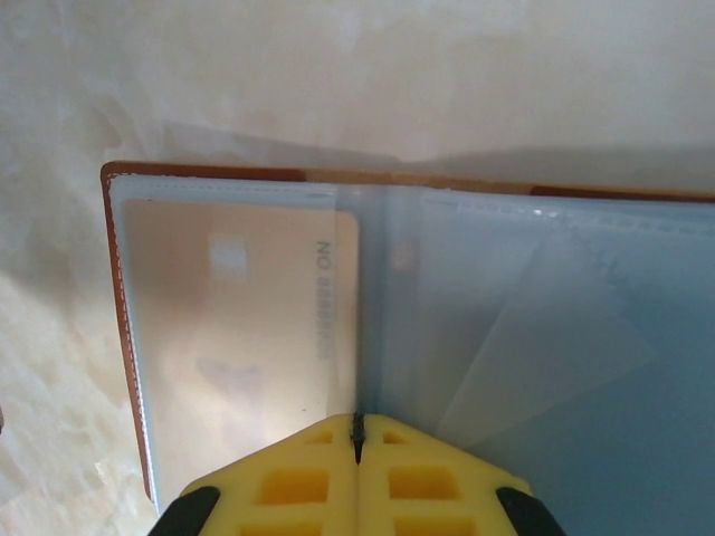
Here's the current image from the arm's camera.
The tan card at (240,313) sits 9.3 cm from the camera.
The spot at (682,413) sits 6.6 cm from the camera.
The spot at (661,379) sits 6.7 cm from the camera.
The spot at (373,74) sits 8.1 cm from the camera.
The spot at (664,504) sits 7.1 cm from the camera.
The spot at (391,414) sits 9.0 cm from the camera.
